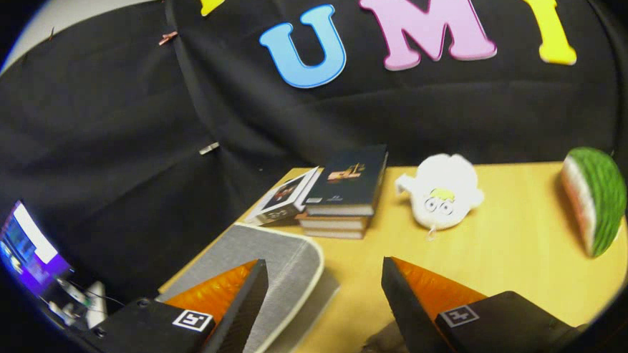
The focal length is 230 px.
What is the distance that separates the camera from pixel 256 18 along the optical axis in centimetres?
67.6

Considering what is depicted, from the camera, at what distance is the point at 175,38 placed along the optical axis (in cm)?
85.5

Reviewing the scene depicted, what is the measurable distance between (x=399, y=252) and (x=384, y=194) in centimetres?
23.8

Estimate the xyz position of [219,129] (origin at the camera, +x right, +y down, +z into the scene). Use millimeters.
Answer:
(-465, -255, 1064)

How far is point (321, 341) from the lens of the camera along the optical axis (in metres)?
0.311

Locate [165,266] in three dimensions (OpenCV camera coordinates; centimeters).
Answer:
(-68.6, 47.9, 84.3)

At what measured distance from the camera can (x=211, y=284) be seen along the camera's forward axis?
110 mm

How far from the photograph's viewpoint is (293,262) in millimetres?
308

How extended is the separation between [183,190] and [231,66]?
0.668 meters

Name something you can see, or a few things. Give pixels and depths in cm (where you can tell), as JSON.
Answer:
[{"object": "wooden table", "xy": [507, 243], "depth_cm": 32.8}, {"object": "grey storage box", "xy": [288, 258], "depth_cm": 31.5}, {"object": "lit screen", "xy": [29, 243]}, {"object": "watermelon-slice toy", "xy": [595, 201]}, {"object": "white plush toy", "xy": [444, 192], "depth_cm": 42.0}]

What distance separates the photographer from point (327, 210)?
1.664 ft

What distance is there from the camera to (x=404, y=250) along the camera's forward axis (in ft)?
1.466

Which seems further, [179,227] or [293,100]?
[179,227]

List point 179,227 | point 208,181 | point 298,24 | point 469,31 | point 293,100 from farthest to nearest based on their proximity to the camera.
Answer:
point 208,181 > point 179,227 > point 293,100 > point 298,24 > point 469,31

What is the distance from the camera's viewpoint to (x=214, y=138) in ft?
3.603

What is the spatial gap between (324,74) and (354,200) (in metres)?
0.521

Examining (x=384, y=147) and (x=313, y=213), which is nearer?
(x=313, y=213)

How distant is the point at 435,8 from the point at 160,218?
1.357 m
